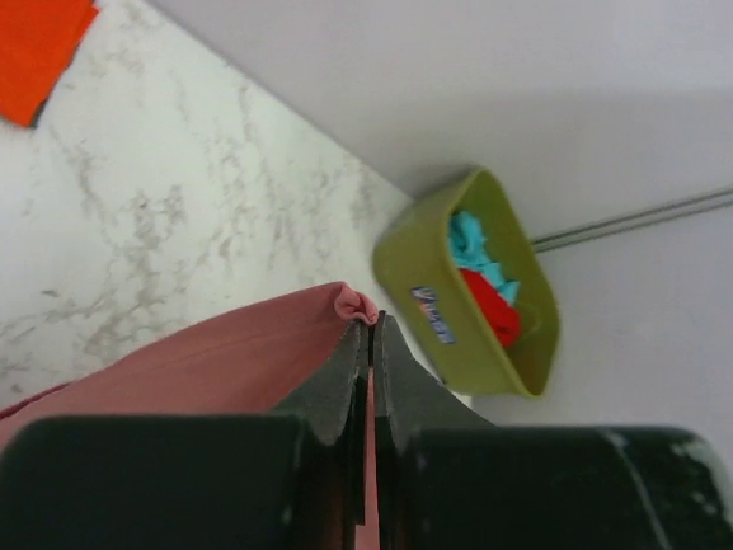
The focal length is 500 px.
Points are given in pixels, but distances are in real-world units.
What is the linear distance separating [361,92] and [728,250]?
2.217 ft

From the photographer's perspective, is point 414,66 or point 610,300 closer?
point 414,66

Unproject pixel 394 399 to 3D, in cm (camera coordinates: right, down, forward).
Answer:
(0.5, 2.1, 8.6)

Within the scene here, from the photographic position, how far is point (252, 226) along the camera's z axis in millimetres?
680

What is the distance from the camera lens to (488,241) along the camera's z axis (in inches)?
38.34

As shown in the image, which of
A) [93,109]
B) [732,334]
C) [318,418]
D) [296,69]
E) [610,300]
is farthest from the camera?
[610,300]

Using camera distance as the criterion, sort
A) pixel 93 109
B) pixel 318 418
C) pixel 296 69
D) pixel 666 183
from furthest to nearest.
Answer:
pixel 666 183 > pixel 296 69 > pixel 93 109 > pixel 318 418

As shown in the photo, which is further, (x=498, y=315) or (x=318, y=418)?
(x=498, y=315)

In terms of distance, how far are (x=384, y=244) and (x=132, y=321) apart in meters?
0.424

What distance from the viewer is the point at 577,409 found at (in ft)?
2.977

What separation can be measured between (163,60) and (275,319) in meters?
0.569

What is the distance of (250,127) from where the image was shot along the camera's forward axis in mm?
714

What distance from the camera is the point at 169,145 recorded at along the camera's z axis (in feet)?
2.007

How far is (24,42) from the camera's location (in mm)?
479

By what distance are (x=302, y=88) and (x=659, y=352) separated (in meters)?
0.742

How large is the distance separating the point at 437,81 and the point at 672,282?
559mm

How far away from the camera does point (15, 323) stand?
0.459 meters

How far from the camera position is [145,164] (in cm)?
58.4

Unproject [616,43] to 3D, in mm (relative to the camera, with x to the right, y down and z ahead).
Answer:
(319, -295, 616)

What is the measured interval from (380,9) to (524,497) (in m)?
0.674

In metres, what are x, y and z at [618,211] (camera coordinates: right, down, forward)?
(0.490, -0.124, 0.953)

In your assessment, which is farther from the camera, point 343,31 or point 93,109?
point 343,31

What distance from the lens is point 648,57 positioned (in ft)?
2.064
